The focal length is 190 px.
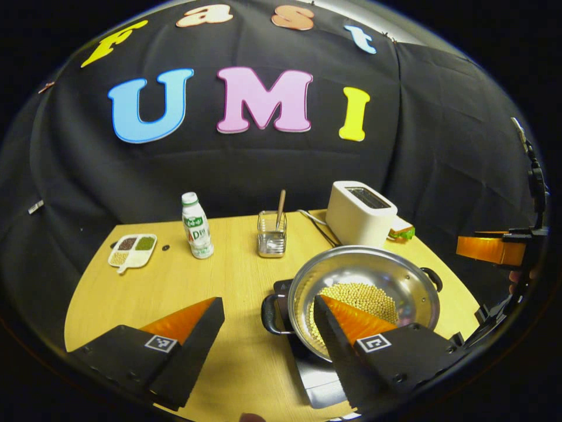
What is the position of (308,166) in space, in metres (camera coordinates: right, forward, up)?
(0.114, 0.749, 0.206)

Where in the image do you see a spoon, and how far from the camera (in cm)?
[280, 206], 52.5 cm

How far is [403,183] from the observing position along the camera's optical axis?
2.725ft

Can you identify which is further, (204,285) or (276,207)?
(276,207)

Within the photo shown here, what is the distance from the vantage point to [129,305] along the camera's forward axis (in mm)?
283

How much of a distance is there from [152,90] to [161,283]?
2.295ft

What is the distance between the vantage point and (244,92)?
1.707 ft

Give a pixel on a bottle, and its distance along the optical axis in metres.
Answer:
(196, 225), 0.425 metres

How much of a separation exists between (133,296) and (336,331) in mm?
486

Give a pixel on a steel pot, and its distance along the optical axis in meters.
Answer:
[360, 275], 0.324 meters

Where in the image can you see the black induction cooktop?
[309, 369]

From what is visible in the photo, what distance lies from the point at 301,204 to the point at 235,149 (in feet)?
1.289

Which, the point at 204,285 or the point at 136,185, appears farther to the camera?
the point at 136,185

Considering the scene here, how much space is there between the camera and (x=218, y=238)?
0.571 meters

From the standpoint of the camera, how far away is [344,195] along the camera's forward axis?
517 mm

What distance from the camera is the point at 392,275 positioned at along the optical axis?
0.303m

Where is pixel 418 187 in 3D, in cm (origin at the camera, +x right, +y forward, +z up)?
(76.1, 82.5, 14.8)

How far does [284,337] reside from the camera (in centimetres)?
27.9

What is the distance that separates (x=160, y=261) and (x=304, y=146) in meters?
0.683

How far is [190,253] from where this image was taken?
49.5cm

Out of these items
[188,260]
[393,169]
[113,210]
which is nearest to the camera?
[188,260]

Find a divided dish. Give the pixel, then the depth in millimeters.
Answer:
(132, 249), 444 millimeters
